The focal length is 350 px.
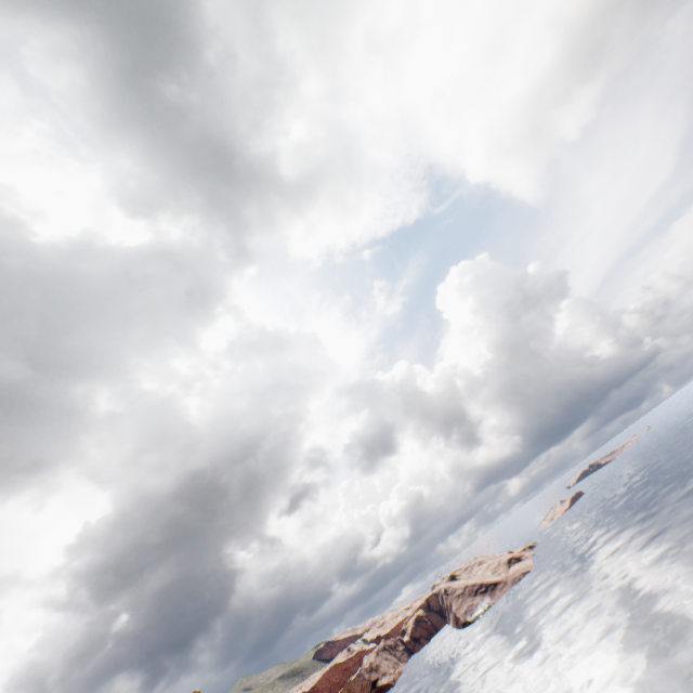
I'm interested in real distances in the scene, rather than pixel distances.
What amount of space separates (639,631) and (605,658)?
5405 mm

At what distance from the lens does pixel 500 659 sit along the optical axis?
64.5 metres

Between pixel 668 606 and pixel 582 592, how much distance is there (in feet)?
88.6

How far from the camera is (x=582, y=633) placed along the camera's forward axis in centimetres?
5253

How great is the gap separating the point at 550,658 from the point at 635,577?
63.9 feet

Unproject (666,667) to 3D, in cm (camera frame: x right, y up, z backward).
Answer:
(3244, -3255, -3512)

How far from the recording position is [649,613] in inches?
1788

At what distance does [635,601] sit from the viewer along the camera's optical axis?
165 ft

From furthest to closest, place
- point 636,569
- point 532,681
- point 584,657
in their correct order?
point 636,569, point 532,681, point 584,657

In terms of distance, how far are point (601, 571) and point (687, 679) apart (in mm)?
44002

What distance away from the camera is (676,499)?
76062mm

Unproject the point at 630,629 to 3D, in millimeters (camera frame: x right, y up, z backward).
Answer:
(36863, -36722, -44938)

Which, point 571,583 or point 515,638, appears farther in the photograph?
point 571,583

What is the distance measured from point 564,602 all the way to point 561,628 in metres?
11.1

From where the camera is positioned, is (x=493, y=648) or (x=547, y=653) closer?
(x=547, y=653)

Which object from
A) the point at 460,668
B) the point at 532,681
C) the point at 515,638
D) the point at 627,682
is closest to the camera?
the point at 627,682

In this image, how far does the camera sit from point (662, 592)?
1875 inches

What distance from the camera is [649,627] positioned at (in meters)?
42.8

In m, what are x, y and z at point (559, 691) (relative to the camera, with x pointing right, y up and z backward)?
(26.90, -43.61, -43.81)

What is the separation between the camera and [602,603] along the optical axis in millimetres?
56719

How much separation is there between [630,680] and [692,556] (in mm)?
25015

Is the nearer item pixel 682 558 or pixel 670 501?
pixel 682 558

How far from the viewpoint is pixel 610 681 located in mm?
38969
